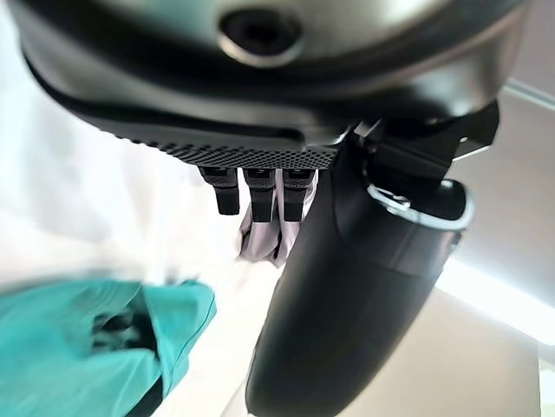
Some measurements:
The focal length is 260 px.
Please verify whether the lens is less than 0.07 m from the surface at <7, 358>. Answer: No
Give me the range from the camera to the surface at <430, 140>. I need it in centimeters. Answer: 6.5 cm
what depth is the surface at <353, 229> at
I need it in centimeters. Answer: 6.6 cm
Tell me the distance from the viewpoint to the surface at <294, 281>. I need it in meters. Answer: 0.079 m
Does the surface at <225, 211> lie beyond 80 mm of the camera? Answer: Yes
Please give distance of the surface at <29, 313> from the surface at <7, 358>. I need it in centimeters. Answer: 2.8 cm
